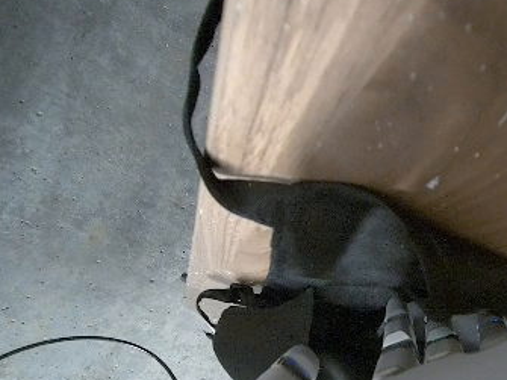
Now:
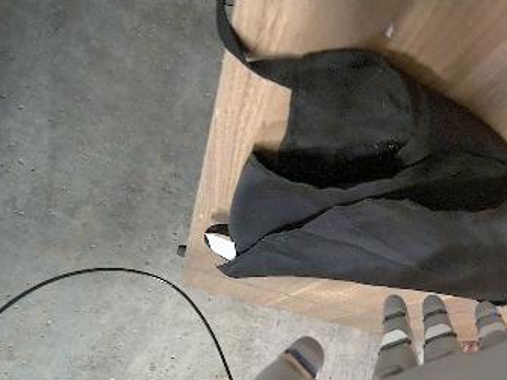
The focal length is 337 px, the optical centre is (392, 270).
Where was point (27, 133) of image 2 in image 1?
[43, 141]
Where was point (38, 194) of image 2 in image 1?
[47, 204]
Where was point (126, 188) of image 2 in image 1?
[137, 202]
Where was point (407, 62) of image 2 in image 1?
[454, 214]
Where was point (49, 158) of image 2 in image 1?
[62, 167]
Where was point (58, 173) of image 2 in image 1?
[70, 183]
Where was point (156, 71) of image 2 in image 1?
[180, 83]
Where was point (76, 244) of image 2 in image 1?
[81, 258]
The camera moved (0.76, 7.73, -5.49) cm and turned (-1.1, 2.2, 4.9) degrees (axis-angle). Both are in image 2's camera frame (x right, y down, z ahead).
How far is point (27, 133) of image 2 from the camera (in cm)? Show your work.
In image 1: (43, 141)
Lens distortion: small, but non-square pixels can throw off triangulation
Estimated depth ~ 77.2 cm
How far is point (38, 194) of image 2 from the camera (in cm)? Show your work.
In image 1: (47, 204)
Lens distortion: small, but non-square pixels can throw off triangulation
Estimated depth ~ 76.6 cm
